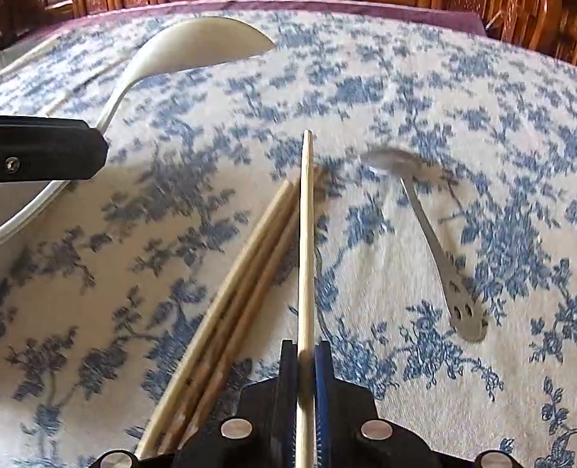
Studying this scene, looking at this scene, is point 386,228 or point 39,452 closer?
point 39,452

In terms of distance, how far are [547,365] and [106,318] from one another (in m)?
0.237

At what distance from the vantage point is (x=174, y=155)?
0.287 m

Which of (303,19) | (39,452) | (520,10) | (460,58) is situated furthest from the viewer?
(520,10)

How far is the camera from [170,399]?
0.156 m

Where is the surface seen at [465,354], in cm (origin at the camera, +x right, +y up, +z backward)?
(8.6, -5.8, -16.7)

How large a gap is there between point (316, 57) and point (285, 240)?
281 millimetres

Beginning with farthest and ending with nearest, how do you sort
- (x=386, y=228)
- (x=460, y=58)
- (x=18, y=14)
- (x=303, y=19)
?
1. (x=18, y=14)
2. (x=303, y=19)
3. (x=460, y=58)
4. (x=386, y=228)

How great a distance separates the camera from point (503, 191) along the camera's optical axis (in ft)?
0.805

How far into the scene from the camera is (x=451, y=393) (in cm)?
15.4

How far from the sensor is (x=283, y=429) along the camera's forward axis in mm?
77

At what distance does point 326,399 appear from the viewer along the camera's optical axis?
0.087m

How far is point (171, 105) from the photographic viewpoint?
346mm

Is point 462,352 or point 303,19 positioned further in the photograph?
point 303,19

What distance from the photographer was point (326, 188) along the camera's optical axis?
0.828 feet

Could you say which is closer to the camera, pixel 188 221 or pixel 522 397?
pixel 522 397

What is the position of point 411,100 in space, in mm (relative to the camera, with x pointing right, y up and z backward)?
(114, 127, -334)

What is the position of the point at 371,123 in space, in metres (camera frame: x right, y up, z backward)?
(0.068, 0.092, -0.305)

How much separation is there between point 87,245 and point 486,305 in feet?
0.801

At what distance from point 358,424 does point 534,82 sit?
0.486 metres

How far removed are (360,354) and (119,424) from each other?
119mm

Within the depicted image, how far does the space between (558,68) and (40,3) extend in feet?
6.568

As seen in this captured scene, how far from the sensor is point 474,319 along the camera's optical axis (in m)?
0.179
